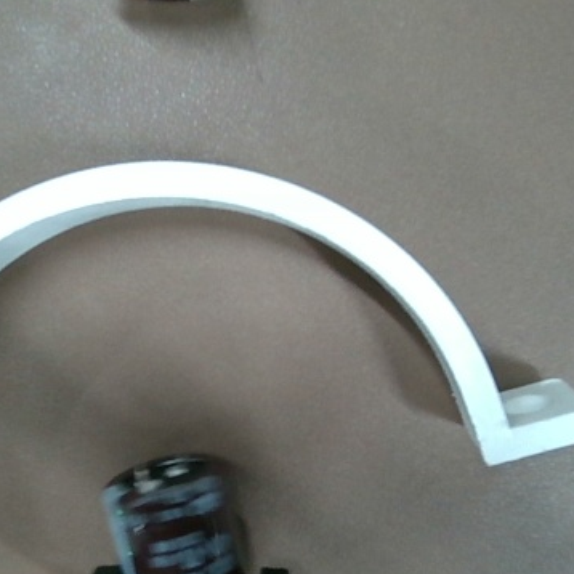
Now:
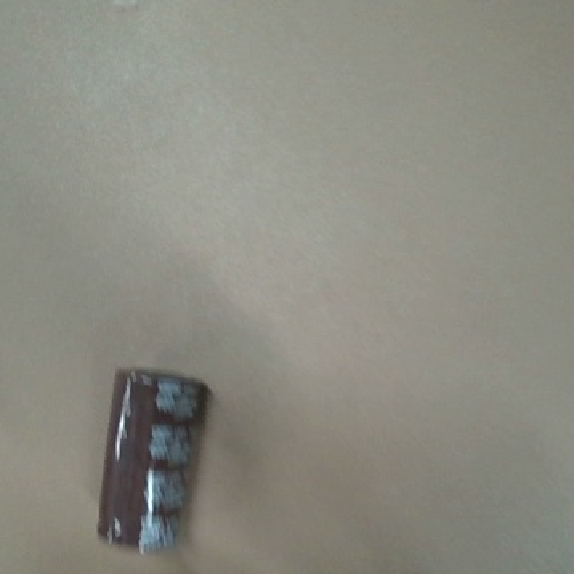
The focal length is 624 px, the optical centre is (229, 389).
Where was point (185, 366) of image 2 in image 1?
out of view
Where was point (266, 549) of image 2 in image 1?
out of view
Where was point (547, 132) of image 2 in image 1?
out of view
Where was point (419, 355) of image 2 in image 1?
out of view
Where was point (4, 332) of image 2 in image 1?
out of view
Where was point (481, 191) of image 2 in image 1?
out of view
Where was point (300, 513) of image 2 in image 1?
out of view
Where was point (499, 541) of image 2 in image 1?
out of view
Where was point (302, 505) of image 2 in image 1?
out of view
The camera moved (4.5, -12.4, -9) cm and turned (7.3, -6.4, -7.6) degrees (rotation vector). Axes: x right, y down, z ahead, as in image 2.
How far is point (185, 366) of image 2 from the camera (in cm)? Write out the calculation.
Same point in image 1: out of view, so can't triangulate
Estimated depth ≈ 23.3 cm
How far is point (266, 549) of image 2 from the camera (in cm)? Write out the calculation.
Same point in image 1: out of view, so can't triangulate
Estimated depth ≈ 23.3 cm
